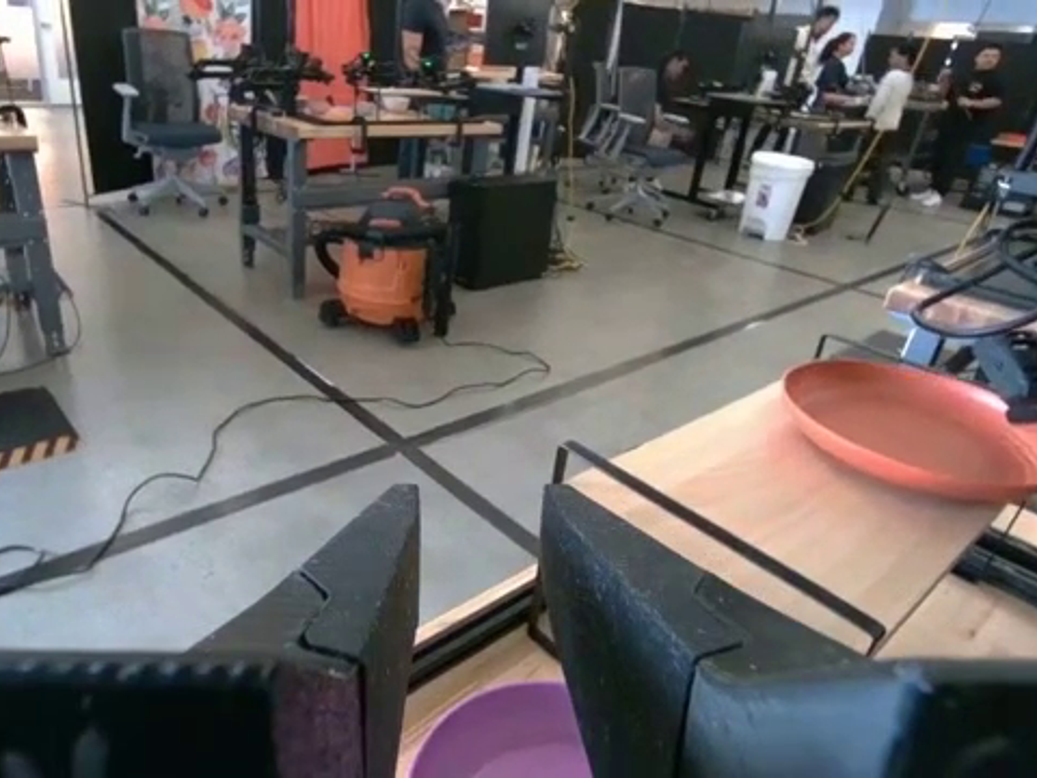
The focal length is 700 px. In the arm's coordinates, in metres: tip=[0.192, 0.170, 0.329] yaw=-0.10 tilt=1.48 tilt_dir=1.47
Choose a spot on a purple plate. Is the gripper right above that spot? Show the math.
Purple plate: pixel (504, 735)
Where the gripper would land: below the picture
Offset right in the picture ≈ 0.064 m
Offset up in the picture ≈ 0.228 m
Picture right, in the arm's axes = (cos(yaw), sin(yaw)) = (cos(-0.10), sin(-0.10)) = (0.995, -0.100)
Picture up, in the arm's axes = (-sin(yaw), cos(yaw)) = (0.100, 0.995)
Move = offset right · picture right + offset up · picture up = 0.064 · (0.995, -0.100) + 0.228 · (0.100, 0.995) = (0.086, 0.220) m
Goal = tip + move = (0.192, 0.170) + (0.086, 0.220) = (0.278, 0.390) m
Distance to move = √(0.086² + 0.220²) = 0.236 m
Lined up (within 0.02 m)? 0.236 ≥ 0.02, so no
